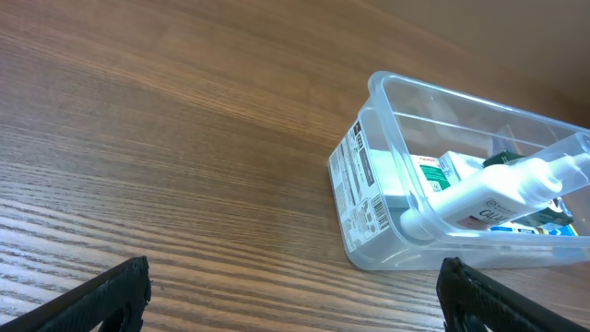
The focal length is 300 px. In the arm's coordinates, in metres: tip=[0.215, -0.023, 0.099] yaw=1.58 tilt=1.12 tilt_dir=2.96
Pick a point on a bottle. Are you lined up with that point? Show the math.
Bottle: at (489, 189)
Where the gripper would land if it went straight down: (225, 324)
Error right in the image ≈ 0.142 m
Error up in the image ≈ 0.075 m
Image right, in the arm's axes = (cos(yaw), sin(yaw)) = (cos(1.58), sin(1.58)) = (-0.009, 1.000)
Image up, in the arm's axes = (-sin(yaw), cos(yaw)) = (-1.000, -0.009)
Move = error right × image right + error up × image up = 0.142 × (-0.009, 1.000) + 0.075 × (-1.000, -0.009) = (-0.076, 0.141) m
Goal = tip + move = (0.215, -0.023) + (-0.076, 0.141) = (0.139, 0.118) m
Distance to move = √((-0.076)² + 0.141²) = 0.160 m
Lined up (within 0.02 m)? 0.160 ≥ 0.02, so no
